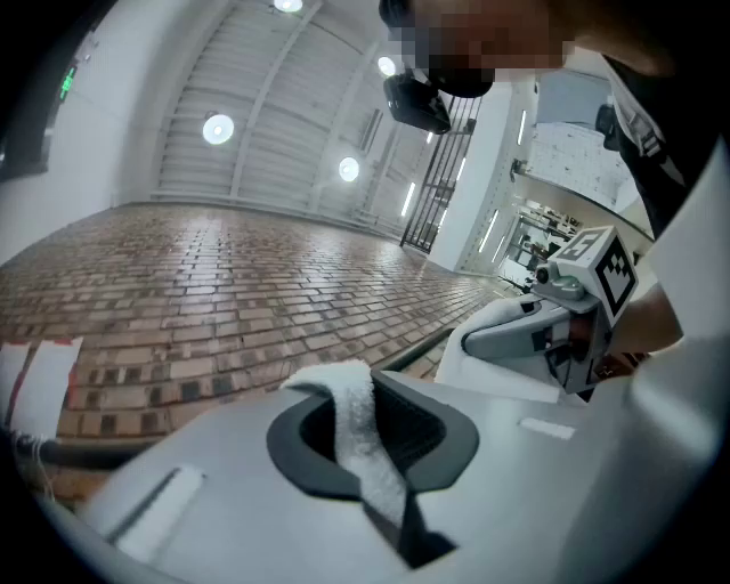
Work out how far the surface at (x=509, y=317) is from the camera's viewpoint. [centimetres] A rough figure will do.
around 16cm

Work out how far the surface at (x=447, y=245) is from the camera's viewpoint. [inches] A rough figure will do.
around 141in

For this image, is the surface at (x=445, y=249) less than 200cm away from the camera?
nope

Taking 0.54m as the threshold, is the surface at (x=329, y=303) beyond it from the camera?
yep

